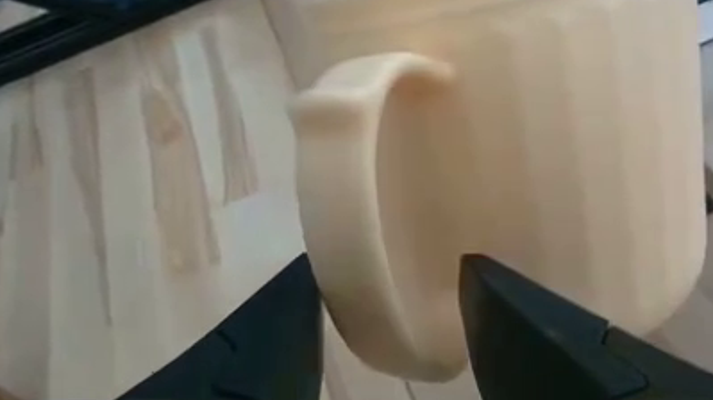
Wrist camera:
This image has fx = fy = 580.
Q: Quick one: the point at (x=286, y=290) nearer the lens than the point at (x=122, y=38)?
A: Yep.
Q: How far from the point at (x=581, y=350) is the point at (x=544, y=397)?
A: Around 0.9 centimetres, point to point.
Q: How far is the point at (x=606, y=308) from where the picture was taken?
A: About 12.2 centimetres.
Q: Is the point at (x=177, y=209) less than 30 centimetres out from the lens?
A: Nope.
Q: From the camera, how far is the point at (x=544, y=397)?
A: Its depth is about 7.6 centimetres.
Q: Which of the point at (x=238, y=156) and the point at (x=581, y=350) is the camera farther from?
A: The point at (x=238, y=156) is farther.
